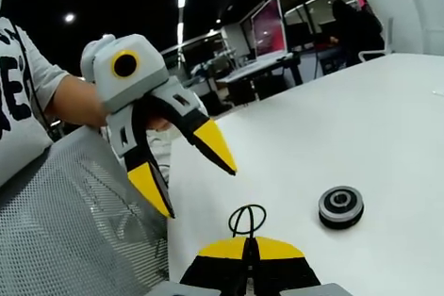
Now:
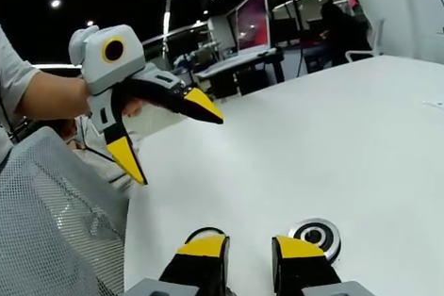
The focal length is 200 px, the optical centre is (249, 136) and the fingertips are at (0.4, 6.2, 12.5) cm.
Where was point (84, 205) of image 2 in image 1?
[120, 203]
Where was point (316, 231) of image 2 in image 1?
[343, 195]
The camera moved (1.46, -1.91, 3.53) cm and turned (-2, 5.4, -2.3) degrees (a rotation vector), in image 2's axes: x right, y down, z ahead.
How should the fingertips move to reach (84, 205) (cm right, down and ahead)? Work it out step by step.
In image 1: (120, 203)
Lens distortion: too large to triangulate
Depth by eye ≈ 18.2 cm
Right of the camera ≈ -21.6 cm
Down from the camera ≈ 9.1 cm
Offset = (right, down, depth) - fingertips = (-21.6, 9.1, 18.2) - (0.4, 6.2, 12.5) = (-22.0, 2.9, 5.7) cm
Between the fingers? no
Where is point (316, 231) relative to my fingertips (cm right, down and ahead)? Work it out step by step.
In image 1: (343, 195)
Lens distortion: significant, but it mostly cancels in the depth
Without the rotation = (343, 195) rotated by (2, -5.4, 2.3) degrees = (318, 189)
Parallax in y = 189 - 231 = -42 px
Pixels from centre = 189 - 136 = 53 px
Depth = (focal length · move down - pixels from centre · move ahead) / parallax = (200 · (-1.91) - 53 · 3.53) / (-42) = (-382 - 187.09) / (-42) = -569.09 / (-42) = 13.5 cm
Right of the camera ≈ 5.1 cm
Down from the camera ≈ 7.3 cm
Offset = (right, down, depth) - fingertips = (5.1, 7.3, 13.5) - (0.4, 6.2, 12.5) = (4.7, 1.1, 1.0) cm
Between the fingers? maybe
